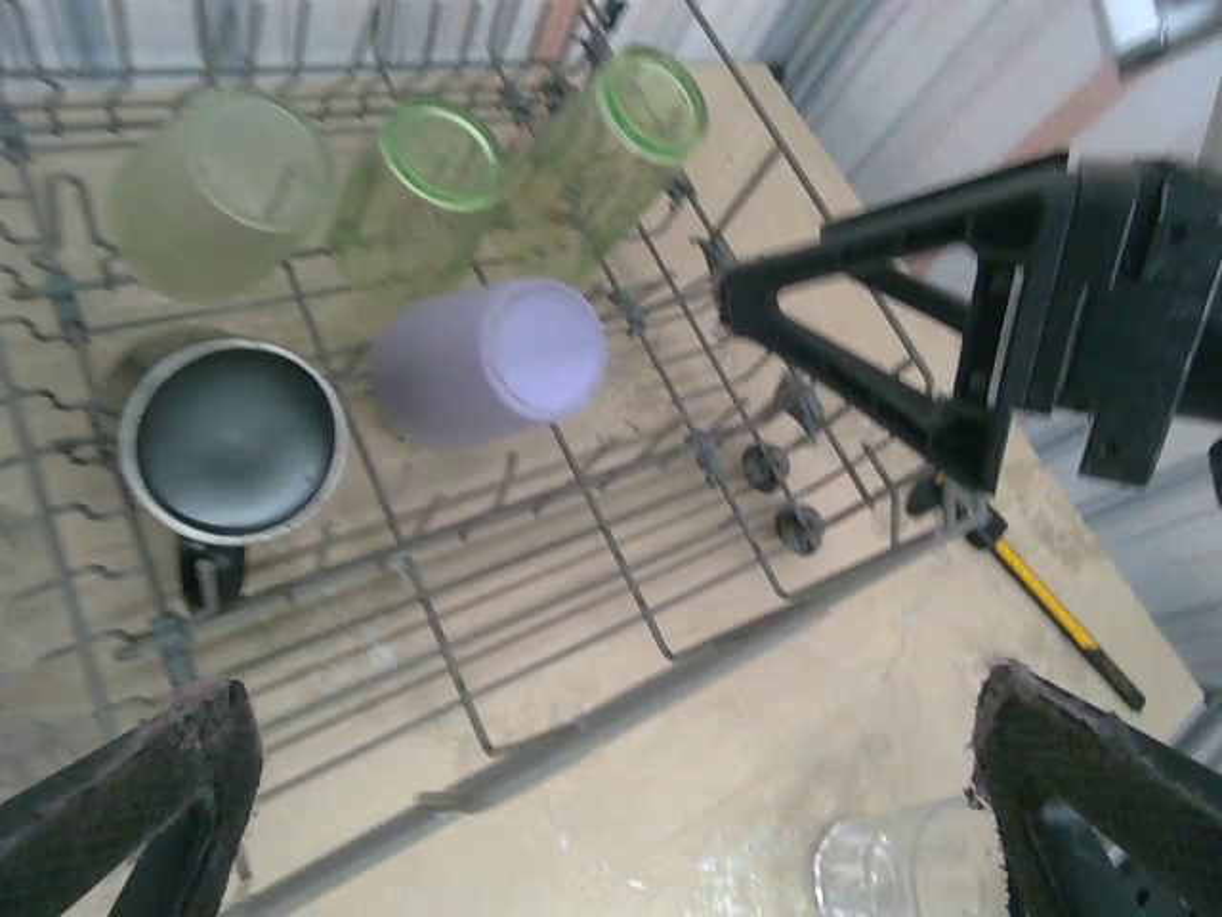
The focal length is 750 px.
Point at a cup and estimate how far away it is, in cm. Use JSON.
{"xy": [472, 367], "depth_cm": 30.7}
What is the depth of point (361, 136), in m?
0.516
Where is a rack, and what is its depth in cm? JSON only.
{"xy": [455, 593], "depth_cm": 40.8}
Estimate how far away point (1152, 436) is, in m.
0.156
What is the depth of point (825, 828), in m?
0.426
